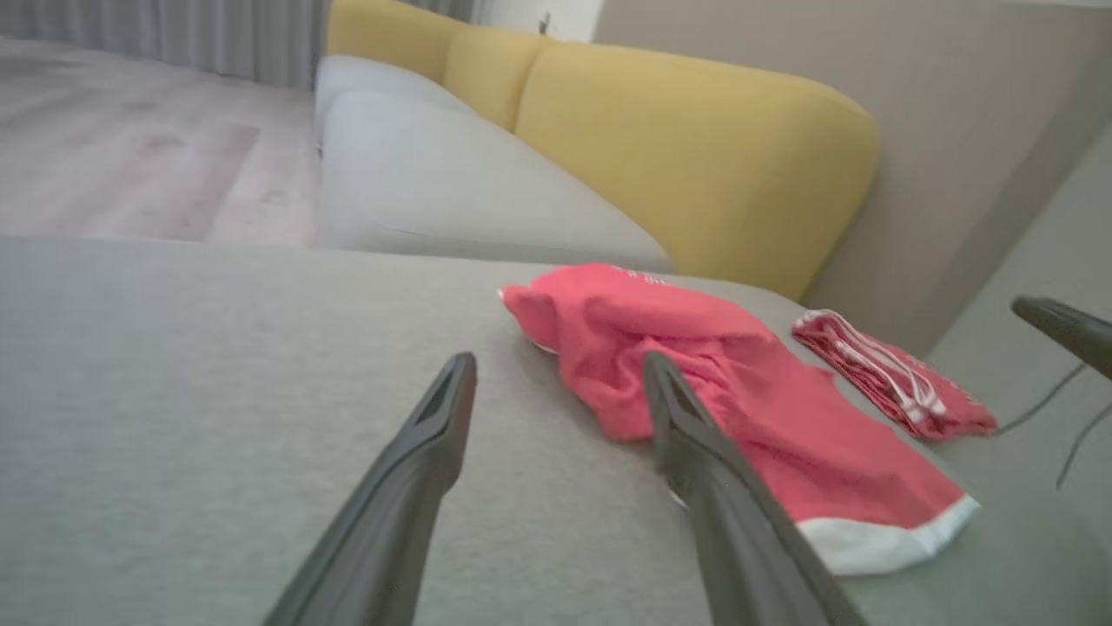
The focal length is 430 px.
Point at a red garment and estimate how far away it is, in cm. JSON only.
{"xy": [878, 509], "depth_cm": 24.8}
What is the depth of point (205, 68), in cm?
258.5
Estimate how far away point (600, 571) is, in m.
0.179
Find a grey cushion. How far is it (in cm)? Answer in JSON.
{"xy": [441, 189], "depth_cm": 62.8}
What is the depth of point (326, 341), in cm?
24.4
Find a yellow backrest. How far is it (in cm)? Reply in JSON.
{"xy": [727, 150], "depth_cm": 74.3}
